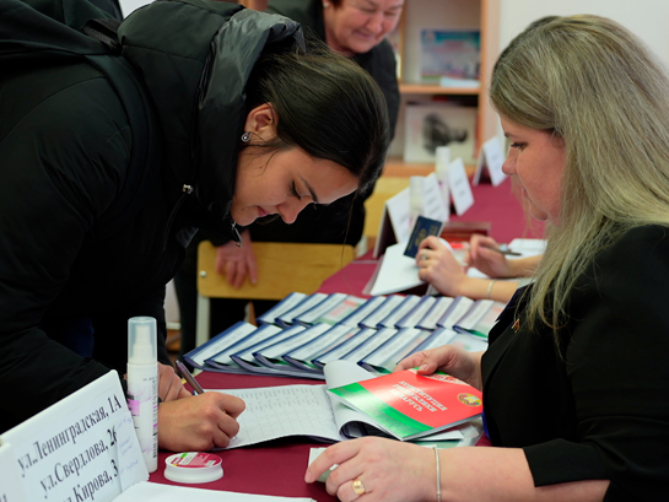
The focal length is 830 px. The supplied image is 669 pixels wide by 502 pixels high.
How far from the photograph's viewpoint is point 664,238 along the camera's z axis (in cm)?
102

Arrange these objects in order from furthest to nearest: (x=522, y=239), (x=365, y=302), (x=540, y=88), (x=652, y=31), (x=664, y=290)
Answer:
(x=652, y=31) → (x=522, y=239) → (x=365, y=302) → (x=540, y=88) → (x=664, y=290)

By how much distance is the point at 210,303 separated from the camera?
3095 millimetres

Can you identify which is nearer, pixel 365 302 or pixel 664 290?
pixel 664 290

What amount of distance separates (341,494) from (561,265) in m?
0.42

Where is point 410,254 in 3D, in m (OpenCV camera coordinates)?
(0.23, 0.01, 2.50)

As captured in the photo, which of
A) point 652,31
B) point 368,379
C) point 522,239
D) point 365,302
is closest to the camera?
point 368,379

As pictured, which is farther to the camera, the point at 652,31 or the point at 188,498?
the point at 652,31

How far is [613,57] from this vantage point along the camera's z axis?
118 cm

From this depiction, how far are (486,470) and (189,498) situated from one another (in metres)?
0.38

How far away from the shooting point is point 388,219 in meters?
2.87

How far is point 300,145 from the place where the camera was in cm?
136

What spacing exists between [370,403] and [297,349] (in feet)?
1.31

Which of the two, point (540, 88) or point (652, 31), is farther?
point (652, 31)

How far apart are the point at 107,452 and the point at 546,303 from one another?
0.61 m

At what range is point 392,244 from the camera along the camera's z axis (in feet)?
9.55

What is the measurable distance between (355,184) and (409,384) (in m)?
0.36

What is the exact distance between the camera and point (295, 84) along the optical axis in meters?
1.35

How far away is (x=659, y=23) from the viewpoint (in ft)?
16.6

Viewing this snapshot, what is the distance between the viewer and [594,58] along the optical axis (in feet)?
3.86

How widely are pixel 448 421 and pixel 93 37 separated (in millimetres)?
844

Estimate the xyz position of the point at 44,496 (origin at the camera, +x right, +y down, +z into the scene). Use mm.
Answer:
(-310, 262, 882)

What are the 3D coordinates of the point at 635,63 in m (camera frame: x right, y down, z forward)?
(0.42, -0.26, 1.18)
